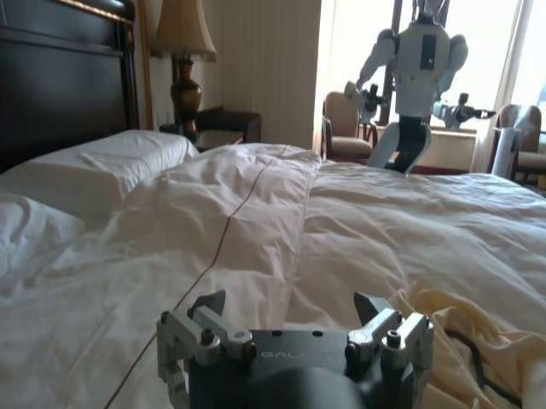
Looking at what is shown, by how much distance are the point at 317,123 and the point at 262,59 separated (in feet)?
2.950

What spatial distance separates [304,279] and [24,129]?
1204 millimetres

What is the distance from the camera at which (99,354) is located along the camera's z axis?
0.357 meters

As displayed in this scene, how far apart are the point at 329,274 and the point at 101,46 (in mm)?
1487

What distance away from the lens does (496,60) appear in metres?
3.723

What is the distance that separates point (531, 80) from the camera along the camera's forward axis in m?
3.666

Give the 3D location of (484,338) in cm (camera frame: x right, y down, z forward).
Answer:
(36.6, 17.4, 48.6)

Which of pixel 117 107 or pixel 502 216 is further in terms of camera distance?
pixel 117 107

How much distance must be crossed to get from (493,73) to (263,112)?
3.210m

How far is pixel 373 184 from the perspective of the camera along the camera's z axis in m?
1.240

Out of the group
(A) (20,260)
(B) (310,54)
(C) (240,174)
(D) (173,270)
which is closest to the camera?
(D) (173,270)

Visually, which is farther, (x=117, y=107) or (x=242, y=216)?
(x=117, y=107)

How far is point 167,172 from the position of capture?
926 millimetres

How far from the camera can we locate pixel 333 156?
318.6 centimetres

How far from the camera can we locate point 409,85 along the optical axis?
1629 millimetres

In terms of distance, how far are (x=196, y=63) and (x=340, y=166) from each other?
1865mm

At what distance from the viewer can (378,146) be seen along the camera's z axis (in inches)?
72.72

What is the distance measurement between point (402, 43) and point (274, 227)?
1412 mm

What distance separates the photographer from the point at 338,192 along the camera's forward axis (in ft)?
3.599

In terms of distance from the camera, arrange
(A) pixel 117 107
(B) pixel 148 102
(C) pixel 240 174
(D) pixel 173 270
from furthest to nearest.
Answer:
(B) pixel 148 102
(A) pixel 117 107
(C) pixel 240 174
(D) pixel 173 270

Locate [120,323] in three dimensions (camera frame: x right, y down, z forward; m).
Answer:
(-0.233, 0.129, 0.410)

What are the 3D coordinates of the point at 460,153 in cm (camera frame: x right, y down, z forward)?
(264.5, -58.6, 397.8)

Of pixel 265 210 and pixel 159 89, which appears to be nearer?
pixel 265 210
